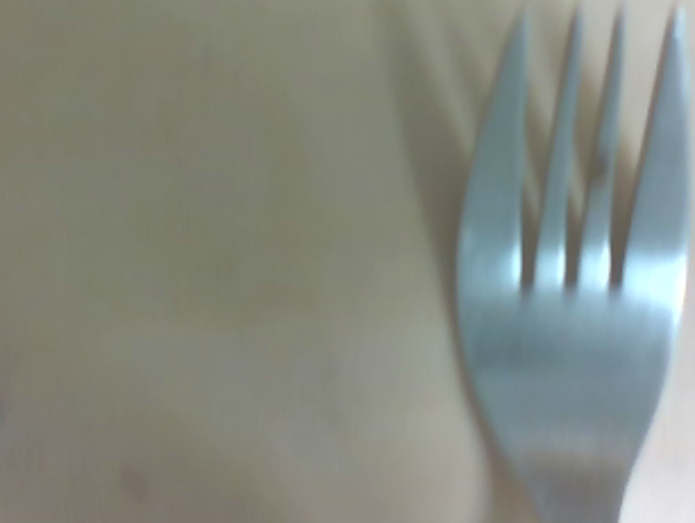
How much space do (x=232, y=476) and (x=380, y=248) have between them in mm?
34

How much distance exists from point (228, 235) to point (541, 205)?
3.9 cm

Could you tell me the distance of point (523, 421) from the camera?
17.3 centimetres

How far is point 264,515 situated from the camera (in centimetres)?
17.4

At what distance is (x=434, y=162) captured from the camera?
17.4cm

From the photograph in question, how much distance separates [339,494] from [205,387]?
21 millimetres

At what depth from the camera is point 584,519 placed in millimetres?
173

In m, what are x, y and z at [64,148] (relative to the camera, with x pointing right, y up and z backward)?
(-0.036, 0.014, -0.172)

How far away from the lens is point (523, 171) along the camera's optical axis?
17.4 centimetres

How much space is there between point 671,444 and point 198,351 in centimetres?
6.0

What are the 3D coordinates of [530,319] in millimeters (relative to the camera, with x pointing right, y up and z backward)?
(23, -7, -173)

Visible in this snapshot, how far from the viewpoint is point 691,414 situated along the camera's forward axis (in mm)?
176

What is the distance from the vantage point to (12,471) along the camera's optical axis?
0.565 ft

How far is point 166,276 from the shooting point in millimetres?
173

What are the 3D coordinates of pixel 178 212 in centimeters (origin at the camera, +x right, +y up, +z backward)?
(-2.1, 0.6, -17.2)

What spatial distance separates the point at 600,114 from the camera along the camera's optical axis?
0.573 ft

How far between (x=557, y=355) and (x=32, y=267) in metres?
0.066

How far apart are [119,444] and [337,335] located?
3.0 cm
